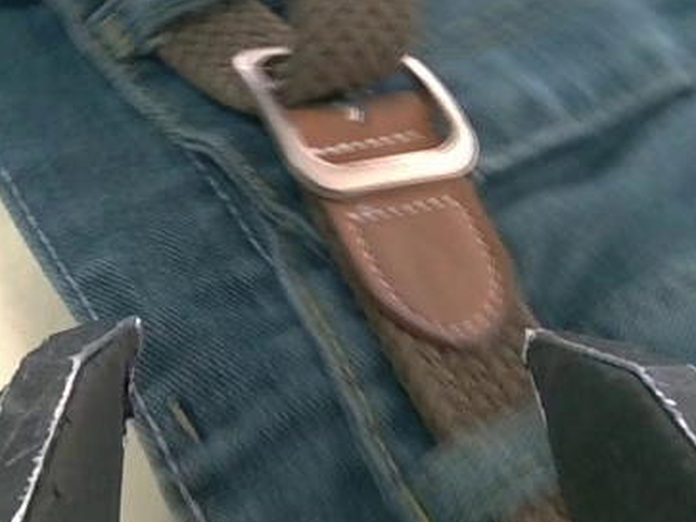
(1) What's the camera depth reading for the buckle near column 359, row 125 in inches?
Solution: about 5.9 in
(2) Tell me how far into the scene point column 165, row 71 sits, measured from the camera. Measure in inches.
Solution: about 6.2 in
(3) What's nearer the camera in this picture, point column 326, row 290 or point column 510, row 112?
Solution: point column 326, row 290
